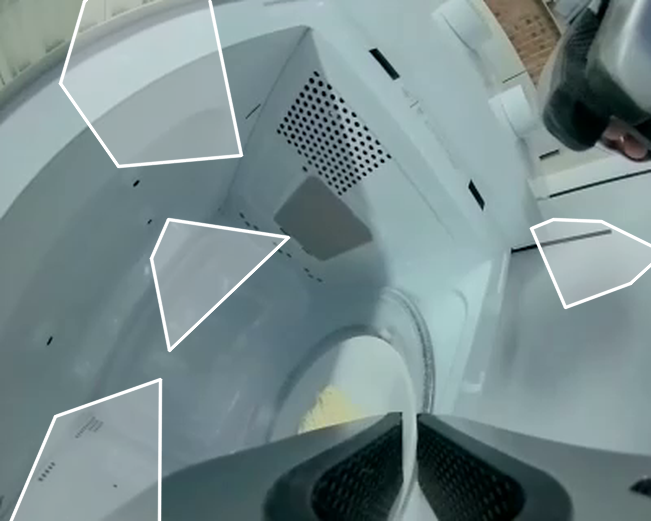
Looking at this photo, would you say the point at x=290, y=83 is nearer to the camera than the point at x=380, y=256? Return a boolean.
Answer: true
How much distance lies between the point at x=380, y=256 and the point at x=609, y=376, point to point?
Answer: 19.3 centimeters
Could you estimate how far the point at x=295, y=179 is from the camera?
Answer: 19.9 centimeters
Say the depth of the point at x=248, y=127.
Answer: 17.5 centimeters
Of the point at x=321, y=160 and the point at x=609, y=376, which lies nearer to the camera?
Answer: the point at x=609, y=376
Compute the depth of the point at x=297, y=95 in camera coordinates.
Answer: 13.8 centimeters
